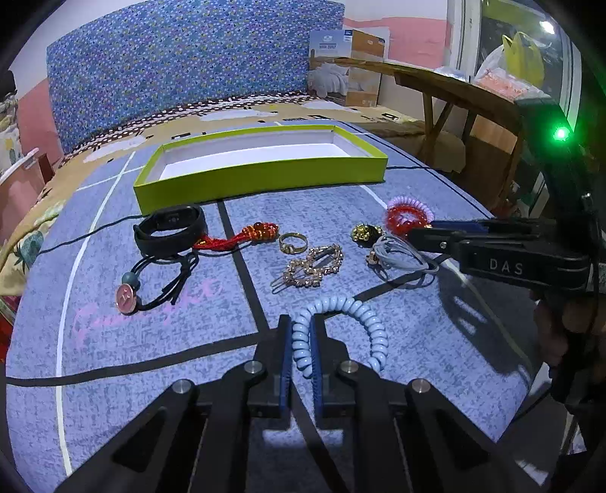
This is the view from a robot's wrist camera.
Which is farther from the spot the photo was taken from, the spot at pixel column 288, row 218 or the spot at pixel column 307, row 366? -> spot at pixel column 288, row 218
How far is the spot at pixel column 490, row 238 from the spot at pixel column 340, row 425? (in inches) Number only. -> 5.0
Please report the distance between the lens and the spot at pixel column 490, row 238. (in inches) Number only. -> 3.9
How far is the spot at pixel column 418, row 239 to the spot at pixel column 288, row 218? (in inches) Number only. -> 4.3
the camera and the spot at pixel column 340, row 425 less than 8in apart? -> yes
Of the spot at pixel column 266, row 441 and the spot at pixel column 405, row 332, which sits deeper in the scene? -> spot at pixel column 405, row 332
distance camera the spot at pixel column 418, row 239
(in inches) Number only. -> 5.5
